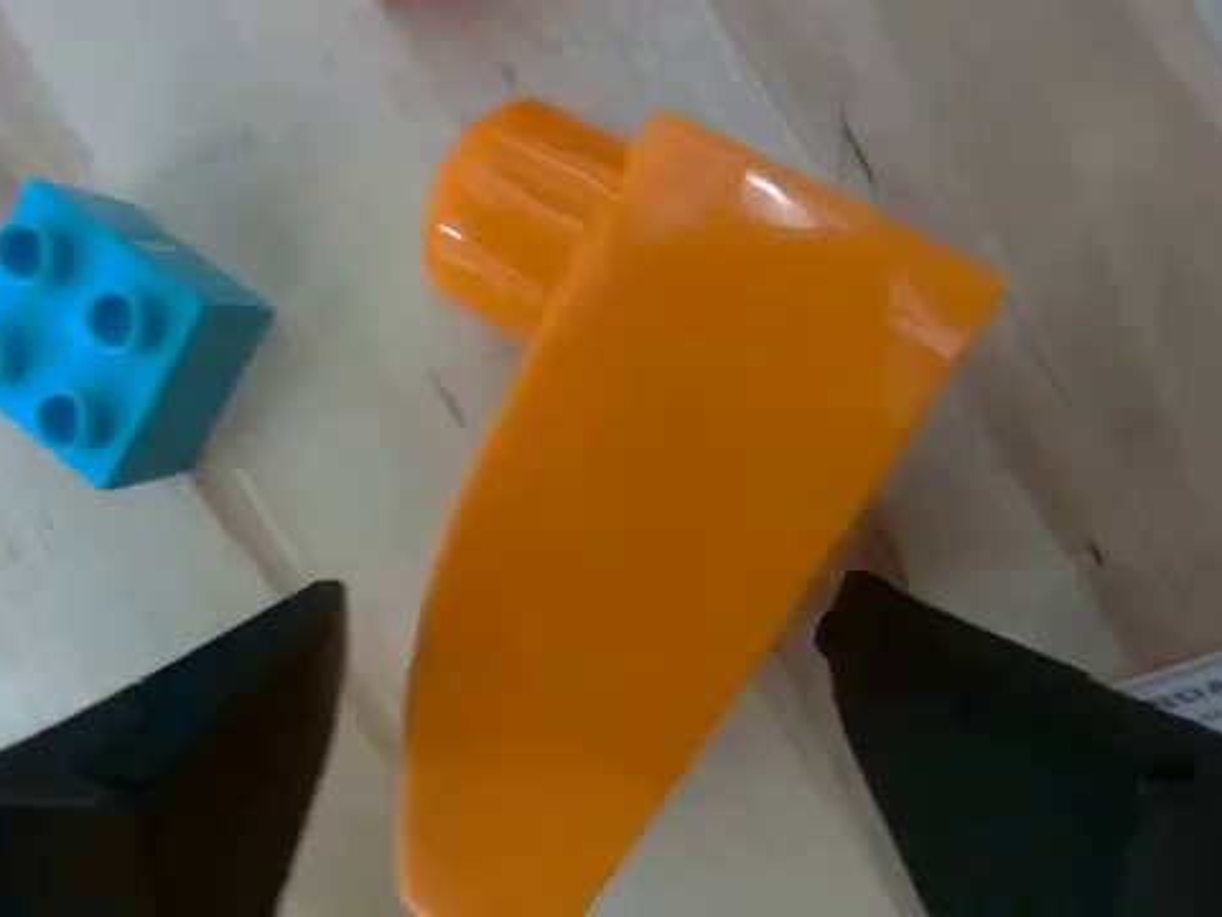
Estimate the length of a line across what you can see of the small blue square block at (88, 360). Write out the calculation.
Real size ≈ 3.6 cm
Edge pixels: (44, 444), (160, 229)
Size in the image = √((160 − 44)² + (444 − 229)²) = 244 px
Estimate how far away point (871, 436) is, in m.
0.08
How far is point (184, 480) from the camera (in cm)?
13.5
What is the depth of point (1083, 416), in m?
0.10
